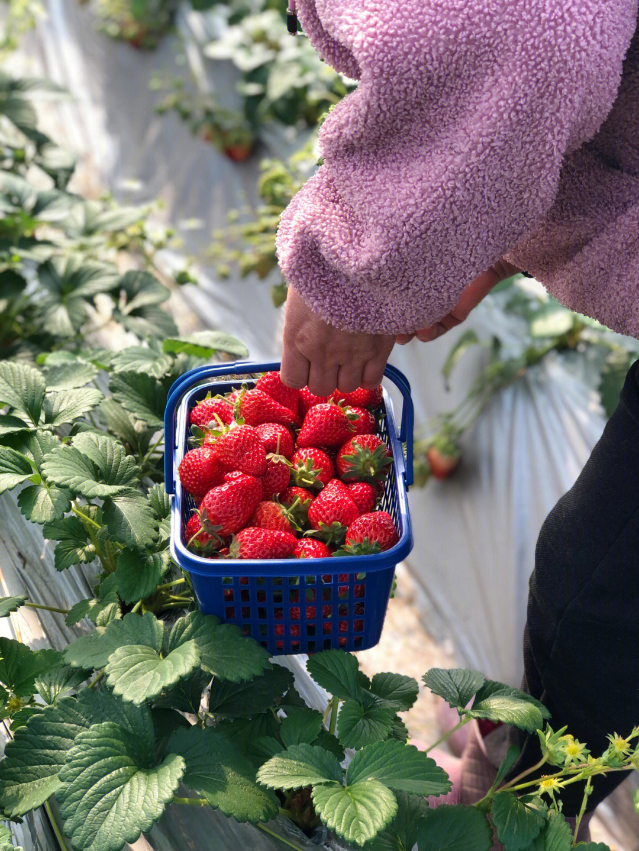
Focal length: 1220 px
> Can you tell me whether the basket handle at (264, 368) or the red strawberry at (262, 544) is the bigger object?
basket handle
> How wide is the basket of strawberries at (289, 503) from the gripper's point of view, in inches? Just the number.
6.9
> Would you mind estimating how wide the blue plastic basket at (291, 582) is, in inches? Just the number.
6.5
